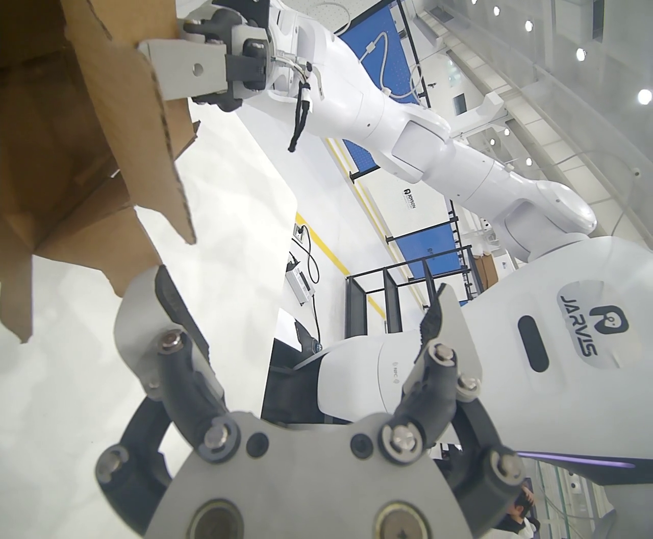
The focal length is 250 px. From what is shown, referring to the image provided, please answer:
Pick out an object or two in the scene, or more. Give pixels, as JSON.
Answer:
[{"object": "carton", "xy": [76, 127]}]

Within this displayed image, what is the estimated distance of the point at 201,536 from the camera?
1.66 inches

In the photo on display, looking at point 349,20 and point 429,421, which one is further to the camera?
point 349,20

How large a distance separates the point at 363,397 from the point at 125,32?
55.5 cm

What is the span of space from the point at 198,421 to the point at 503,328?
40.0 cm

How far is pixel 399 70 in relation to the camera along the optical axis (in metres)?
2.34

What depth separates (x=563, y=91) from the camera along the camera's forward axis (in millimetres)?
3263

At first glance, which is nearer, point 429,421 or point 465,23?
point 429,421

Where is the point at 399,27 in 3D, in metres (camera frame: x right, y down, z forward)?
(0.813, -2.302, 2.133)

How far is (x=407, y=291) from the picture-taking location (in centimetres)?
408.6

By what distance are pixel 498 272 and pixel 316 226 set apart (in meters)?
1.43

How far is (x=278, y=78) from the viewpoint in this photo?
225 mm

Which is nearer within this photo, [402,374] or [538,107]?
[402,374]

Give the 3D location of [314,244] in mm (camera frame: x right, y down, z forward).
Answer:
(17, -241, 2024)

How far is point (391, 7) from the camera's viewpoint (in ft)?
6.50

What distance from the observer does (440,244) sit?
3.93 m

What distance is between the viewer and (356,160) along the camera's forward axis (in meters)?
3.09

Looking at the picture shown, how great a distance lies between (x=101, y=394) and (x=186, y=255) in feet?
0.65
